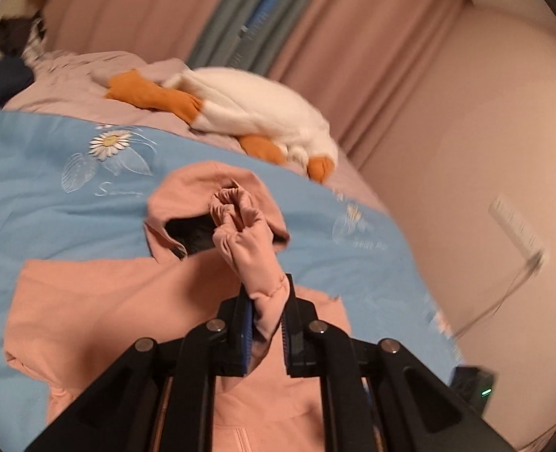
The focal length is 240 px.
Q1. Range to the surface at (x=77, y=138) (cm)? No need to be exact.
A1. about 26 cm

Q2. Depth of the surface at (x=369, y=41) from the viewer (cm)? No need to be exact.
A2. about 86 cm

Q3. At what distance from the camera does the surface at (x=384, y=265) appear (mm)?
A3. about 585 mm

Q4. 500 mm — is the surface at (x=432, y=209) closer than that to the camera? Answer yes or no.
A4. no

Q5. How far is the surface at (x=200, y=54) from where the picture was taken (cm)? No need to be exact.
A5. about 76 cm

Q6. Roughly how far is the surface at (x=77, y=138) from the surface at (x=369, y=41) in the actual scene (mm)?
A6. about 1276 mm

